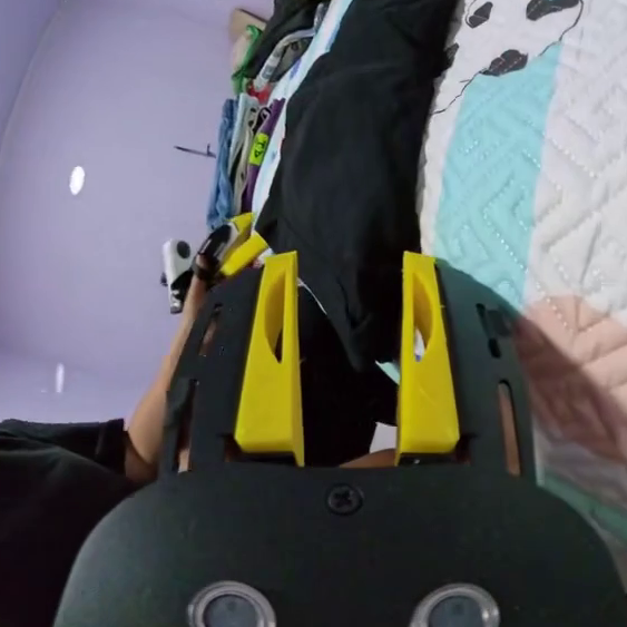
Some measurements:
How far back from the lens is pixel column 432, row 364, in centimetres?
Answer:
Roughly 7.7 centimetres
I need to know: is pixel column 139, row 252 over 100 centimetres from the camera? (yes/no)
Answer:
Yes
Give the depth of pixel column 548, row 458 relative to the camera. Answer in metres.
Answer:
Roughly 0.103 metres
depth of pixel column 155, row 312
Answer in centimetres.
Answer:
Roughly 297.2 centimetres
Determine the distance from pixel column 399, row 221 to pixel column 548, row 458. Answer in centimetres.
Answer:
Roughly 14.6 centimetres
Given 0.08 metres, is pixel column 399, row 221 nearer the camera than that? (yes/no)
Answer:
No
